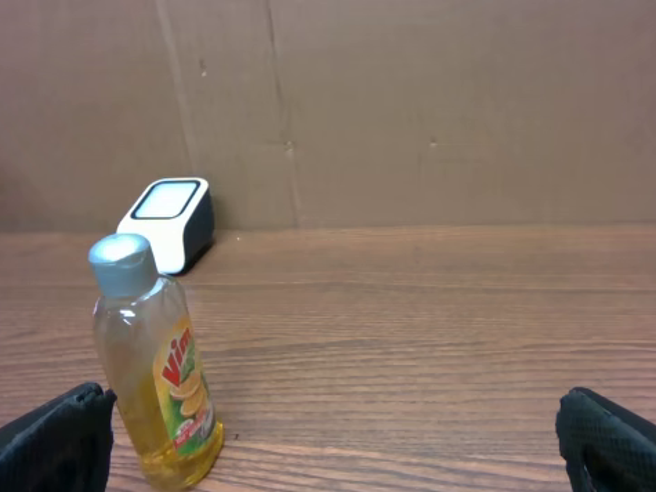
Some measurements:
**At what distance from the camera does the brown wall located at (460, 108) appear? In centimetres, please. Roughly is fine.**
55 centimetres

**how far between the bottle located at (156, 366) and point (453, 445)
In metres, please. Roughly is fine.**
0.20 metres

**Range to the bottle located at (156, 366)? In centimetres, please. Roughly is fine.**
26 centimetres

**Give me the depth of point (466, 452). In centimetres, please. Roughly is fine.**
29 centimetres

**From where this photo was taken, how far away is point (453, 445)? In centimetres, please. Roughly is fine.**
30 centimetres

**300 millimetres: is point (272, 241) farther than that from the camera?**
yep

